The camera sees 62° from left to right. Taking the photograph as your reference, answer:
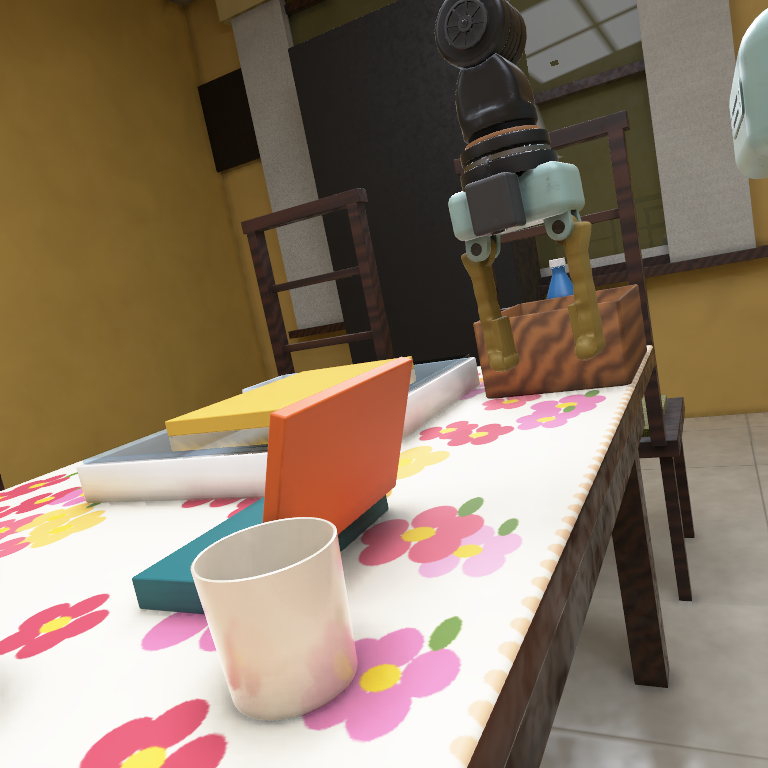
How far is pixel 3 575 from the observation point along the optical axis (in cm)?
72.0

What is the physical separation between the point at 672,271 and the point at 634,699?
231.5cm

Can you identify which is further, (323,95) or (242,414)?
(323,95)

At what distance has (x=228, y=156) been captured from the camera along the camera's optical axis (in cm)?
427.2

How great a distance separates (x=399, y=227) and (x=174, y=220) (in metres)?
1.54

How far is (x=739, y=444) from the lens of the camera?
285.3 centimetres

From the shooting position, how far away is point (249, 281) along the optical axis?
14.672 ft

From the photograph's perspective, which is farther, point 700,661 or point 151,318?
point 151,318

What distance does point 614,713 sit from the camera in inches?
54.05

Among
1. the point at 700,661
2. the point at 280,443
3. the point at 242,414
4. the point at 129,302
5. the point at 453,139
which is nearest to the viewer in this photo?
the point at 280,443

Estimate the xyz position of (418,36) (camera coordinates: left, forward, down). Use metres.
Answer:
(-0.164, 3.039, -1.651)

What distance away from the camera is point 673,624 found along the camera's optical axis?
64.66 inches

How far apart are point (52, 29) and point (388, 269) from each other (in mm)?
2146

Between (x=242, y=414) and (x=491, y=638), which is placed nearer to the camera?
(x=491, y=638)

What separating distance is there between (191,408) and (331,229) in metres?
1.40

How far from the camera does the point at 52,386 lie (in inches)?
122.72

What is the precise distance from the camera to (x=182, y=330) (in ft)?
12.83

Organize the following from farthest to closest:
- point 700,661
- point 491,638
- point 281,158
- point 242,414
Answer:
point 281,158 > point 700,661 > point 242,414 > point 491,638

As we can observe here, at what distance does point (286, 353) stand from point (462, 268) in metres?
1.37

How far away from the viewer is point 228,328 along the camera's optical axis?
168.45 inches

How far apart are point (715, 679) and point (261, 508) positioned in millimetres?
1250

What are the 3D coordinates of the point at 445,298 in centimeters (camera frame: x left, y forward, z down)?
(-31.4, 326.6, -43.6)

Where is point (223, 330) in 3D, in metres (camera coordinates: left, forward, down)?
(1.062, 4.233, -0.354)
